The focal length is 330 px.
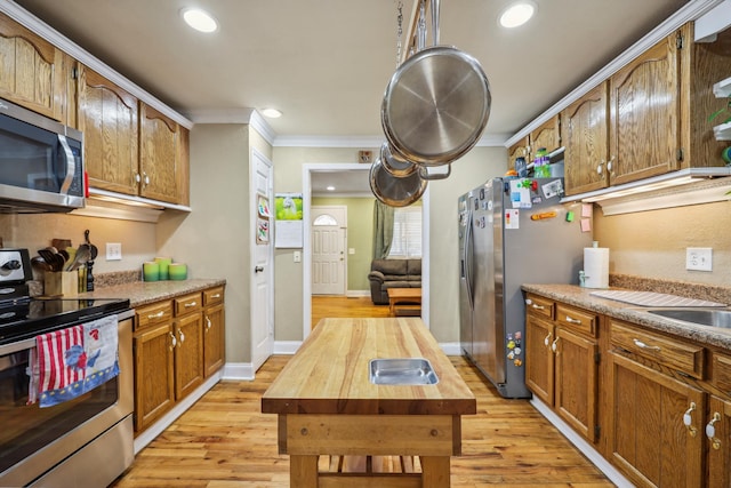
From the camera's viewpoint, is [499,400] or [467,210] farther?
[467,210]

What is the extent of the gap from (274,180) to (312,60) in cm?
176

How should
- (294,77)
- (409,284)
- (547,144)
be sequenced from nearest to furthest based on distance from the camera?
(294,77)
(547,144)
(409,284)

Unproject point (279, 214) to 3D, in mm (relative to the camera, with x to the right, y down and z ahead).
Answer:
(-960, -331, 3719)

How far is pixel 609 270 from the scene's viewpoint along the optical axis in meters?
2.53

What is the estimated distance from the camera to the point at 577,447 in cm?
203

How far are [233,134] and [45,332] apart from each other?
7.15 feet

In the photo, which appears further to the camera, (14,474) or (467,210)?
(467,210)

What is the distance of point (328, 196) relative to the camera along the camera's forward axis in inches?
307

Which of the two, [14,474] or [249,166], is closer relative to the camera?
[14,474]

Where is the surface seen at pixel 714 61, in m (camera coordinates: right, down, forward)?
(1.63, -0.85, 1.56)

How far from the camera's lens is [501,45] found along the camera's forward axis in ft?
6.60

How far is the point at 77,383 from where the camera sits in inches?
56.9

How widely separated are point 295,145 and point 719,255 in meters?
3.49

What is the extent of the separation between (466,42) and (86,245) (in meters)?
2.70

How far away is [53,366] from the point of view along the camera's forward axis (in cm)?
134

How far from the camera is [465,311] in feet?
11.4

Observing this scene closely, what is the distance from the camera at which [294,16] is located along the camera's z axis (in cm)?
176

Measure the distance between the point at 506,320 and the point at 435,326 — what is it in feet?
3.86

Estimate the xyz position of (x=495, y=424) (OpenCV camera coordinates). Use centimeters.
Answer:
(89, 124, 230)

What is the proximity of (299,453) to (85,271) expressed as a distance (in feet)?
6.72

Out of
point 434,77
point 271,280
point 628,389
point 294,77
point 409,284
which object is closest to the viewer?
point 434,77

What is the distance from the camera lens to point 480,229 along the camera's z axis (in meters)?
2.96
